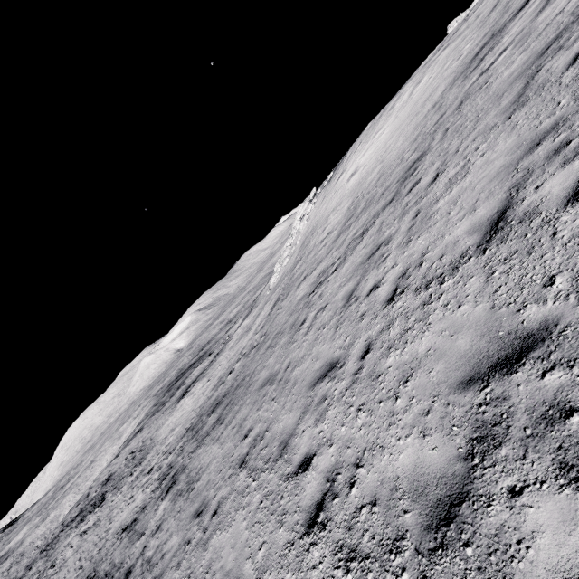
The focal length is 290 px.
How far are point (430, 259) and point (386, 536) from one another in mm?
4532

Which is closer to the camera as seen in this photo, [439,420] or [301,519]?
[439,420]

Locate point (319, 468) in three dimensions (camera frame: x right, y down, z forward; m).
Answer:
(0.51, 2.99, 4.84)

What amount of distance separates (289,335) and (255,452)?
15.6ft

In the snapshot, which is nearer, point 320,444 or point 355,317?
point 320,444

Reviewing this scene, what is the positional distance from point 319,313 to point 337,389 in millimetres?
4092

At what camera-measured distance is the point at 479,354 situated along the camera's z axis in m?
3.49

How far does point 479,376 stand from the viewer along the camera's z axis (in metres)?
3.33

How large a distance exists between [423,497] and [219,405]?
44.9 ft

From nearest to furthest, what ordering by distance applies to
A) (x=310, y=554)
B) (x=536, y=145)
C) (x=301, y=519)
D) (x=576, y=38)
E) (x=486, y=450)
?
(x=486, y=450)
(x=310, y=554)
(x=301, y=519)
(x=536, y=145)
(x=576, y=38)

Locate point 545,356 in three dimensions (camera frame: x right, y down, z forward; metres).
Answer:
(2.51, 0.66, 2.84)

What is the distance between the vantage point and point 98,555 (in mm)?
17016

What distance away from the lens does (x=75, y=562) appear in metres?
19.9

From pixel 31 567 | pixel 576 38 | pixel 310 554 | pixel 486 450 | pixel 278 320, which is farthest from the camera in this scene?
pixel 31 567

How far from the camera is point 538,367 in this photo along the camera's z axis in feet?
9.30

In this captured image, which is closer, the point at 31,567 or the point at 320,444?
the point at 320,444

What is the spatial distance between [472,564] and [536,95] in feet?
26.6

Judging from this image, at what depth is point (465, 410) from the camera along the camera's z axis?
323 centimetres

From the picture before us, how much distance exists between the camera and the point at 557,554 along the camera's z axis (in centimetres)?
201

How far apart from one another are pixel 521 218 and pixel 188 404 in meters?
27.4

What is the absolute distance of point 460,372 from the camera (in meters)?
3.57

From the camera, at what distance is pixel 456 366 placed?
3680mm

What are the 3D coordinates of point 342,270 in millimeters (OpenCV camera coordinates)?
(1890, -662, 10336)
